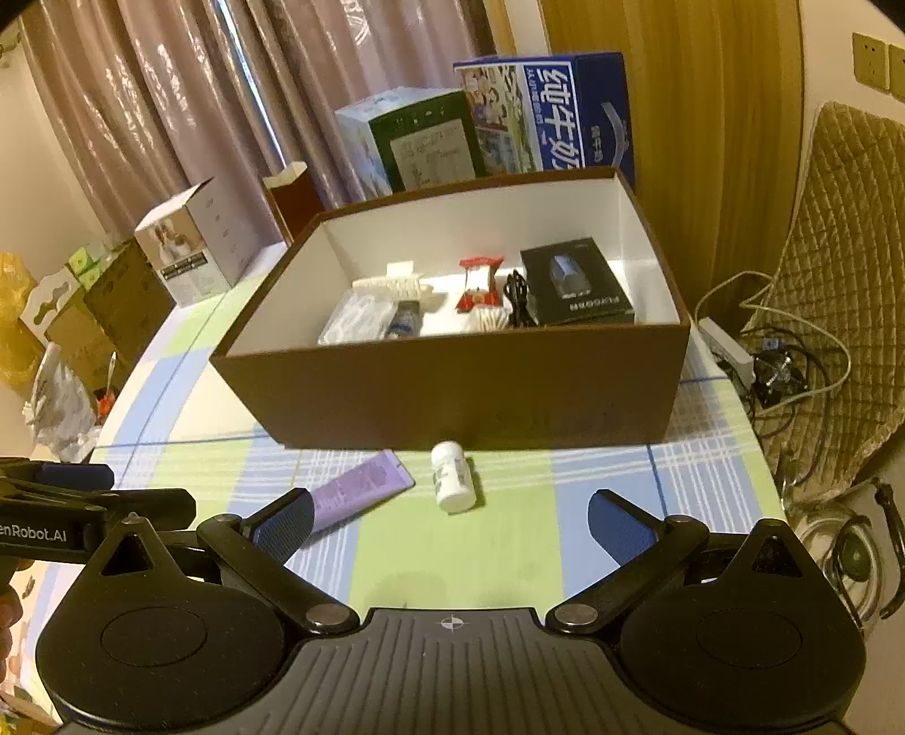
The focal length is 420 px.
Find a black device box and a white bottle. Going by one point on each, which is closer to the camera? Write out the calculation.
Black device box: at (573, 284), depth ~ 35.8 cm
White bottle: at (453, 485), depth ~ 28.3 cm
Depths: 28.3 < 35.8
Closer: white bottle
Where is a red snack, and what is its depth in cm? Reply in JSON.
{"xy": [473, 297], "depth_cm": 42.7}
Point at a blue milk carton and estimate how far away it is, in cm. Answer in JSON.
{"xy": [542, 113], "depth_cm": 44.5}
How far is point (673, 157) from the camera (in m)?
0.570
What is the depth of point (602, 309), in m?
0.327
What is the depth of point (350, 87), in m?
1.120
